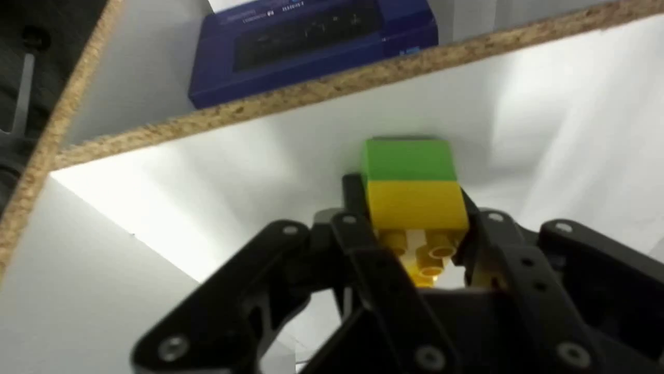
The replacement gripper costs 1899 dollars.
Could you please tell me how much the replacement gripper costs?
The replacement gripper costs 1899 dollars.
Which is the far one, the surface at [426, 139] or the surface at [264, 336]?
the surface at [426, 139]
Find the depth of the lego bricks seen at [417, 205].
13.4 centimeters
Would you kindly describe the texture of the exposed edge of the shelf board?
The exposed edge has a speckled, grainy tan texture like particleboard.
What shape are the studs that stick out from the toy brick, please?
Round, like short cylinders
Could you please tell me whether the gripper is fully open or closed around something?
Closed around something
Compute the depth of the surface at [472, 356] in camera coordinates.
7.6 centimeters
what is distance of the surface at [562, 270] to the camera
11.6 centimeters
